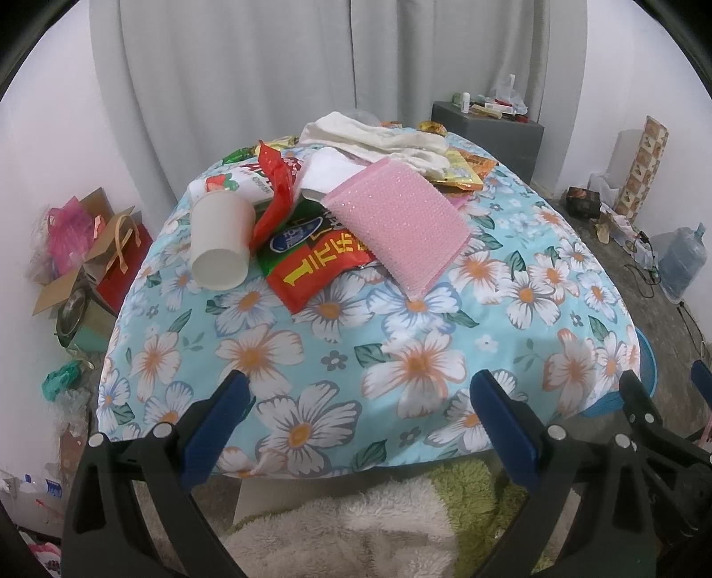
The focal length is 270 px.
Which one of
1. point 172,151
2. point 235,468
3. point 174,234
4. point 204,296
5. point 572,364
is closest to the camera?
point 235,468

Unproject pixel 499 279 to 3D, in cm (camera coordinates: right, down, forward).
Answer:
(13.2, -1.7, 22.7)

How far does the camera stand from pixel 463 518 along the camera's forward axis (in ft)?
0.521

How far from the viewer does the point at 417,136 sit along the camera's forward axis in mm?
257

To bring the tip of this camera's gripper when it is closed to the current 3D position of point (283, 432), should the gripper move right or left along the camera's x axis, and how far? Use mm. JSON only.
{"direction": "left", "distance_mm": 45}

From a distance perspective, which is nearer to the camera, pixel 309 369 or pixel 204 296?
pixel 309 369

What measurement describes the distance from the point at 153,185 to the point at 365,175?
1166 millimetres

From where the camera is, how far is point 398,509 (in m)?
0.163

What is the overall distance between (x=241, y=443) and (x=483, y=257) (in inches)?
10.16

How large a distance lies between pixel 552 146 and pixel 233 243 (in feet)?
5.570

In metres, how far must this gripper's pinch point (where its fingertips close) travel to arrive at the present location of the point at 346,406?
0.049

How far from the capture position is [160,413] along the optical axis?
0.160m

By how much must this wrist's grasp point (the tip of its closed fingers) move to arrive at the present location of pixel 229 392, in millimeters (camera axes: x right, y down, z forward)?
(-47, 0, -41)

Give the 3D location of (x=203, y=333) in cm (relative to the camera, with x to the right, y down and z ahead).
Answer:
(-13.1, 3.0, 20.9)

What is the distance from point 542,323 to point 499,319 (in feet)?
0.138

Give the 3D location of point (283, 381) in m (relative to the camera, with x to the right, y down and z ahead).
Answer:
(-0.050, 0.057, 0.180)

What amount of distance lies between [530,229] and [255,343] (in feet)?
1.049

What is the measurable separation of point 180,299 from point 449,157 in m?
0.371

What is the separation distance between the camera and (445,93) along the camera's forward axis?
3.468 feet

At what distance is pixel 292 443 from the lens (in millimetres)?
151

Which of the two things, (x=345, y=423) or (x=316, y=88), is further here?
(x=316, y=88)

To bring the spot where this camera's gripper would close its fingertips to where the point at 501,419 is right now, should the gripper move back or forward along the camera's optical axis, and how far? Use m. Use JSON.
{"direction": "back", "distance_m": 0.053}

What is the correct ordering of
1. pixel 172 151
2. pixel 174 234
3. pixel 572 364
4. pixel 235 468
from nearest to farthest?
pixel 235 468
pixel 572 364
pixel 174 234
pixel 172 151

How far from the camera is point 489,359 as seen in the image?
17.5 cm

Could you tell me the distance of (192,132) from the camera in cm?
84.0

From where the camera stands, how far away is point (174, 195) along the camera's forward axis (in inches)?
40.58

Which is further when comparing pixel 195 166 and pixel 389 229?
pixel 195 166
